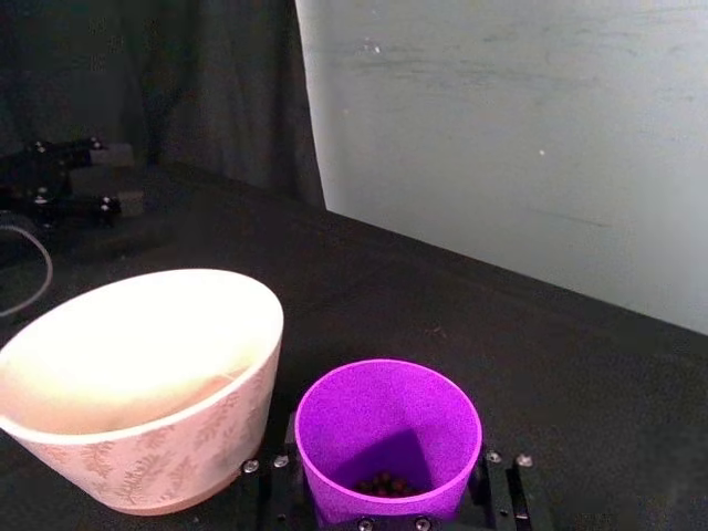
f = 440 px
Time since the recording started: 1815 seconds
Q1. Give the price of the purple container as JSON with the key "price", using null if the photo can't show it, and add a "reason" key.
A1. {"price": null, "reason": "The photo doesn't show what the container cost."}

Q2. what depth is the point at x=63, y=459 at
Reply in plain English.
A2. Roughly 161 mm.

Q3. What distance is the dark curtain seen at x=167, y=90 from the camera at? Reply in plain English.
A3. That's 798 mm.

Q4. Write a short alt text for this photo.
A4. Purple cup and pale patterned pot on black cloth

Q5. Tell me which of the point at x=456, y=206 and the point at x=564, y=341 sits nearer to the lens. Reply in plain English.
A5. Should be the point at x=564, y=341.

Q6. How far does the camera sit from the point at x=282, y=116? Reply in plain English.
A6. It's 845 mm away.

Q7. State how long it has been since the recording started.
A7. 1815 seconds

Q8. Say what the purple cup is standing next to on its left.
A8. The purple cup is next to a pale pot with a leafy pattern.

